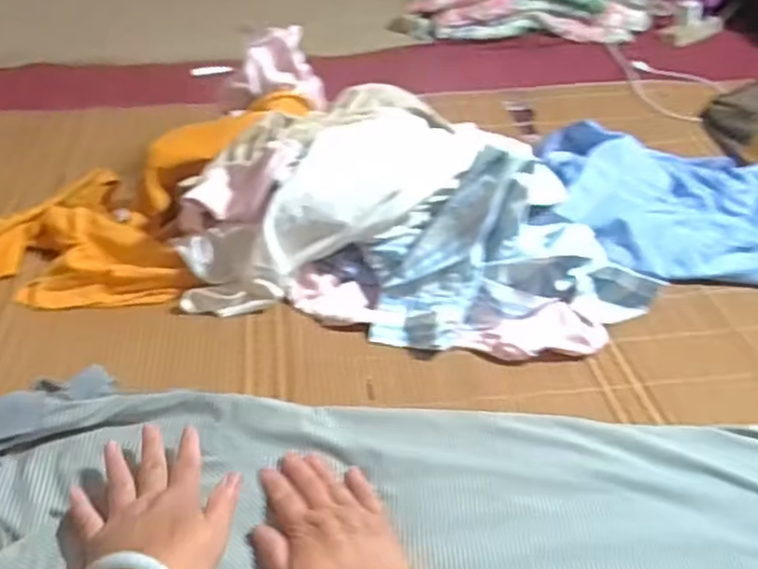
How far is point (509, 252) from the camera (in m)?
0.69
